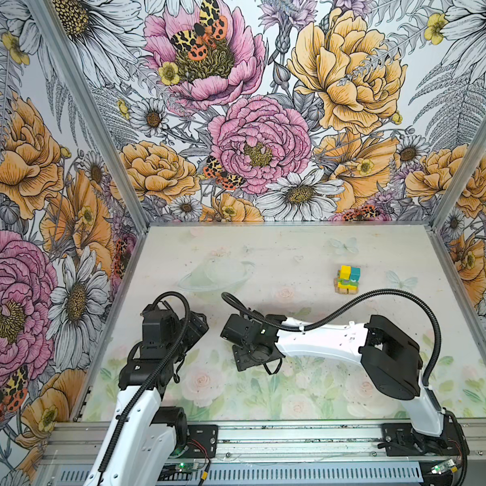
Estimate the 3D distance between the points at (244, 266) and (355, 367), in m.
0.498
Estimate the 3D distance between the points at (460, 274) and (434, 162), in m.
0.421
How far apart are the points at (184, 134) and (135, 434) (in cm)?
83.5
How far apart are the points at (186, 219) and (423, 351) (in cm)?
98.2
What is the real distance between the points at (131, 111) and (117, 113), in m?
0.044
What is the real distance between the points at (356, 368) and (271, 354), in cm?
36.2
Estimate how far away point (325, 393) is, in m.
0.831
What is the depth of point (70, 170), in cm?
84.0
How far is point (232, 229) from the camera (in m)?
1.239
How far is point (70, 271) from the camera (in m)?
0.840
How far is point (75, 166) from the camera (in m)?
0.862
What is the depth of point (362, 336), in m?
0.517
